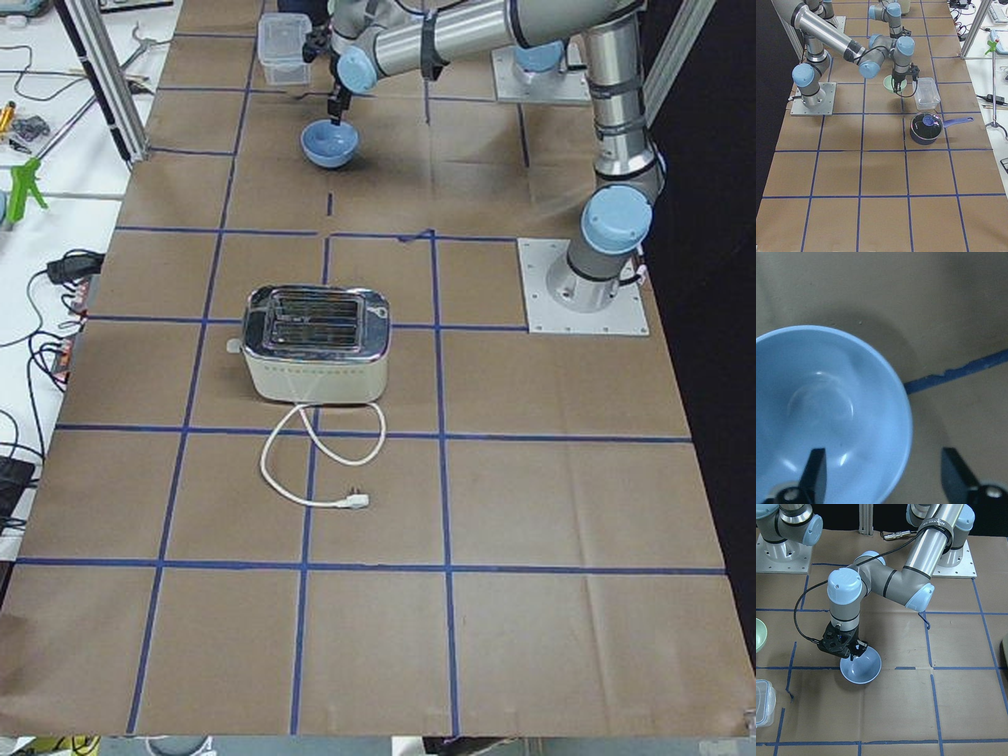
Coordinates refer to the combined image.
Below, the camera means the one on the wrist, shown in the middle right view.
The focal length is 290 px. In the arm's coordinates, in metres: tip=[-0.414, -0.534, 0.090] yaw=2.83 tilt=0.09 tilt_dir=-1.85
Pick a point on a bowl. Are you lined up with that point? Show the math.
Bowl: pixel (806, 411)
Where the gripper would land: (880, 429)
Error right in the picture ≈ -0.060 m
Error up in the picture ≈ 0.011 m
Picture right, in the arm's axes = (cos(yaw), sin(yaw)) = (cos(2.83), sin(2.83)) = (-0.952, 0.307)
Picture up, in the arm's axes = (-sin(yaw), cos(yaw)) = (-0.307, -0.952)
Move = error right × picture right + error up × picture up = -0.060 × (-0.952, 0.307) + 0.011 × (-0.307, -0.952) = (0.054, -0.029) m
Target = tip + move = (-0.414, -0.534) + (0.054, -0.029) = (-0.360, -0.563) m
Length of the move = √(0.054² + (-0.029)²) = 0.061 m
Lined up (within 0.02 m)? 0.061 ≥ 0.02, so no
